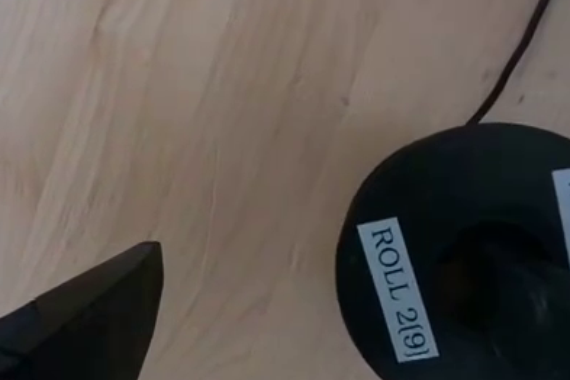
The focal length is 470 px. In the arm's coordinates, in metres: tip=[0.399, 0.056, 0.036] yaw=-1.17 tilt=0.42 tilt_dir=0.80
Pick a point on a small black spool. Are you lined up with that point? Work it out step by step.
Small black spool: at (464, 183)
Where the gripper would land: (325, 249)
Offset right in the image ≈ 0.032 m
Offset up in the image ≈ 0.019 m
Image right, in the arm's axes = (cos(yaw), sin(yaw)) = (cos(-1.17), sin(-1.17)) = (0.390, -0.921)
Image up, in the arm's axes = (-sin(yaw), cos(yaw)) = (0.921, 0.390)
Move = offset right × image right + offset up × image up = 0.032 × (0.390, -0.921) + 0.019 × (0.921, 0.390) = (0.030, -0.022) m
New position = tip + move = (0.399, 0.056) + (0.030, -0.022) = (0.429, 0.034) m
Distance to move = √(0.030² + (-0.022)²) = 0.037 m
Lined up (within 0.02 m)? 0.037 ≥ 0.02, so no
